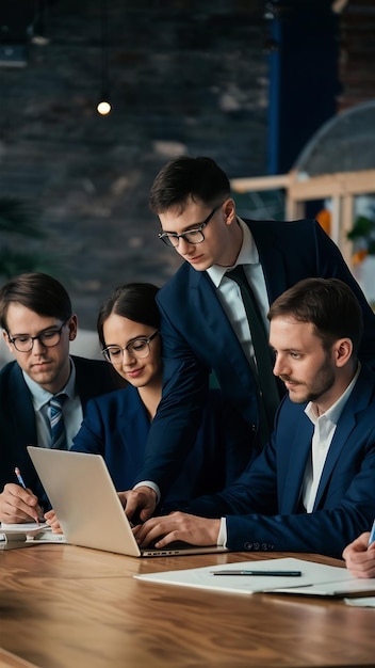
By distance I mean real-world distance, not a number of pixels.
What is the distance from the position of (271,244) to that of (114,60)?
7.01m

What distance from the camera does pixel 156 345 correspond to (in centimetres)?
358

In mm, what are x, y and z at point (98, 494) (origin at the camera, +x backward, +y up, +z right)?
(-2547, -336, -187)

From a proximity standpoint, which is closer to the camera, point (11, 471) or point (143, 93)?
point (11, 471)

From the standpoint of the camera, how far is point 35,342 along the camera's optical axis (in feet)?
12.0

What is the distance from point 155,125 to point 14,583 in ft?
26.8

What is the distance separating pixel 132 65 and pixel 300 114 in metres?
1.50

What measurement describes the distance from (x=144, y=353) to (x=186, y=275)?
0.27 metres

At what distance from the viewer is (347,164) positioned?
8.48 m

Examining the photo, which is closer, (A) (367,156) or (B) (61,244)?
(A) (367,156)

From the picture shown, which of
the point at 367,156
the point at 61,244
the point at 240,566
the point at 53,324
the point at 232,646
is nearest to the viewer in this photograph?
the point at 232,646

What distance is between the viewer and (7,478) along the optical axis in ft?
12.2

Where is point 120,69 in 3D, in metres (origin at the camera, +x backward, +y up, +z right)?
(-10.06, 2.19, -0.55)

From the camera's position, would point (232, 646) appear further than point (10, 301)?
No

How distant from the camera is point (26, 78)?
9.99 m

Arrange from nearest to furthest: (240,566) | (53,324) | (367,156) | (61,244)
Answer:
(240,566) < (53,324) < (367,156) < (61,244)

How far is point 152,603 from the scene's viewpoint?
6.70 ft

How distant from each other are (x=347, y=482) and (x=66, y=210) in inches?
296

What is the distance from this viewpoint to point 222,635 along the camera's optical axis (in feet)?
5.92

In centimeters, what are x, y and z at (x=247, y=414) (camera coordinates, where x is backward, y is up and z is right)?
(-349, -23, 17)

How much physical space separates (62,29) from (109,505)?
26.7ft

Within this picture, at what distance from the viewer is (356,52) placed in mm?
9172

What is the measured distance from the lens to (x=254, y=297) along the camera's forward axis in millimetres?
3398
